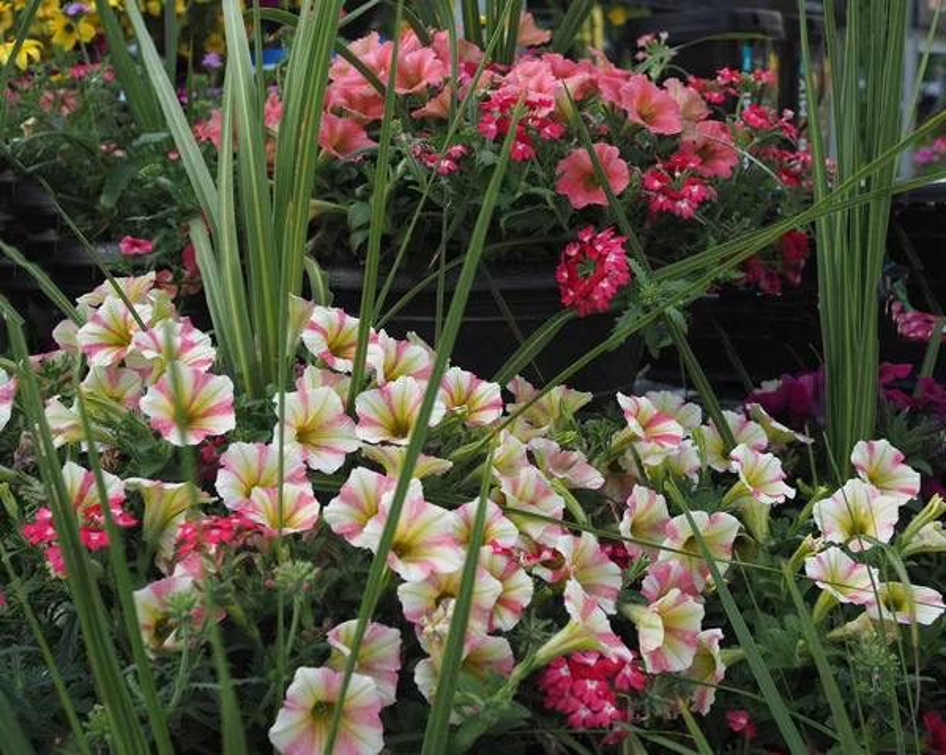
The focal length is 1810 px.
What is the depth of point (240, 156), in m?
1.286
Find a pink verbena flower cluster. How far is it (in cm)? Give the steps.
Location: (592, 270)
Edge pixels: (579, 314), (610, 229)
Size in pixels = sqrt((610 - 579)^2 + (314 - 229)^2) = 90 px
Actual size: about 6.9 cm
Depth = focal length * actual size / size in pixels = 1810 * 6.9 / 90 = 138.8 cm
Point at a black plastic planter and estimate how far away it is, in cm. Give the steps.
Location: (497, 330)
Edge pixels: (330, 276), (639, 361)
Size in pixels = sqrt((639 - 330)^2 + (361 - 276)^2) = 320 px
Actual size: about 26.7 cm
Depth = focal length * actual size / size in pixels = 1810 * 26.7 / 320 = 151.0 cm
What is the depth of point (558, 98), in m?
1.476
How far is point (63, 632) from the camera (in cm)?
112.5
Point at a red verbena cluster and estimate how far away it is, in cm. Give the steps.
Location: (590, 689)
Edge pixels: (538, 686), (642, 689)
Size in pixels = sqrt((642 - 538)^2 + (689 - 686)^2) = 104 px
Actual size: about 6.2 cm
Depth = focal length * actual size / size in pixels = 1810 * 6.2 / 104 = 107.9 cm
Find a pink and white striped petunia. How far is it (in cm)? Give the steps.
Location: (667, 624)
Edge pixels: (662, 565), (670, 672)
Size in pixels = sqrt((670 - 662)^2 + (672 - 565)^2) = 107 px
Actual size: about 6.7 cm
Depth = focal length * actual size / size in pixels = 1810 * 6.7 / 107 = 113.3 cm
